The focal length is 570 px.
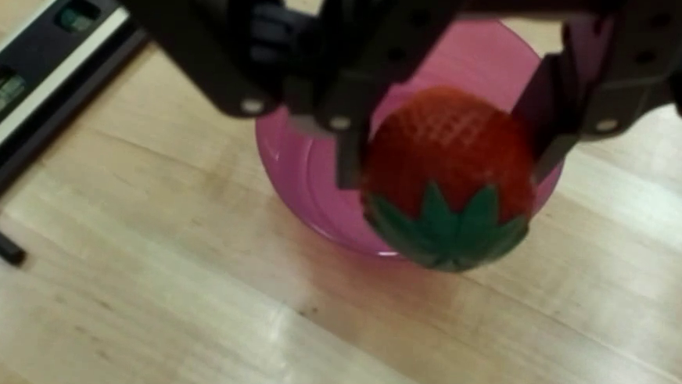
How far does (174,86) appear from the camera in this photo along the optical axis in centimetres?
29.2

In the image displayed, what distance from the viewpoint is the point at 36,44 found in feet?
0.956

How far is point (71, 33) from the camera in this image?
0.295 metres

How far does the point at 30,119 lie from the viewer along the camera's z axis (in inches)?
10.81

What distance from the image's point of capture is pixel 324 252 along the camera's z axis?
10.08 inches
